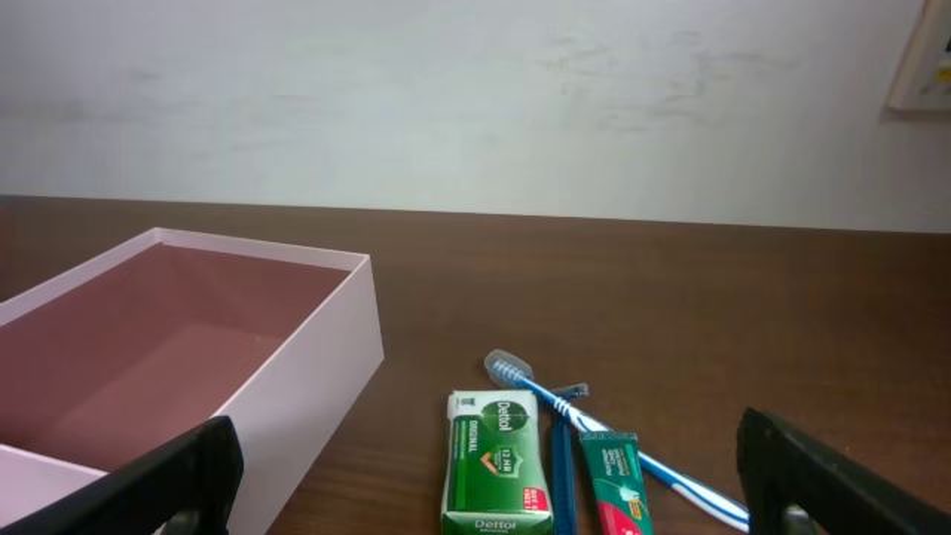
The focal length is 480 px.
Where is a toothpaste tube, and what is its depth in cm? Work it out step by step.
Pixel: (617, 483)
Edge pixels: (594, 487), (642, 478)
Size in the image = sqrt((642 - 594)^2 + (487 - 478)^2) = 49 px
Actual size ≈ 2.7 cm
Distance from the camera = focal length * actual size / size in the image = 480 * 2.7 / 49 = 26.4 cm
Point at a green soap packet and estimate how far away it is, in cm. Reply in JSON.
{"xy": [498, 461], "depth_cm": 25.6}
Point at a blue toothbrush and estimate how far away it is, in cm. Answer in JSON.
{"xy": [554, 401], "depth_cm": 31.3}
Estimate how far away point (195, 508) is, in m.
0.082
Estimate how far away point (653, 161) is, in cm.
57.6
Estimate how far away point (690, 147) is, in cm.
56.2
